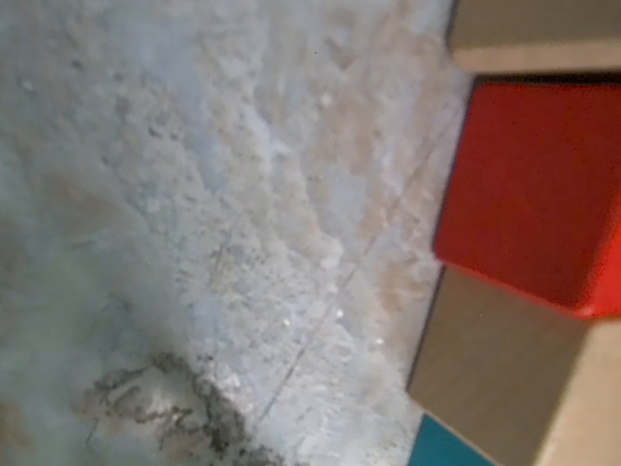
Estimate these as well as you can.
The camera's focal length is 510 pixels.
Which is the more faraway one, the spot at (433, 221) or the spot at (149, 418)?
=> The spot at (433, 221)
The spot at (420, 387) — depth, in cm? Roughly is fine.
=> 11 centimetres
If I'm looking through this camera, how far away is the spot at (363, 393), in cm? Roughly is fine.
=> 11 centimetres
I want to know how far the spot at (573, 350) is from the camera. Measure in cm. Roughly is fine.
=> 9 centimetres
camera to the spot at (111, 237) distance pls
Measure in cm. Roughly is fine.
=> 7 centimetres
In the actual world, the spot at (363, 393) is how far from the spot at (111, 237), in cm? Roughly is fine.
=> 6 centimetres
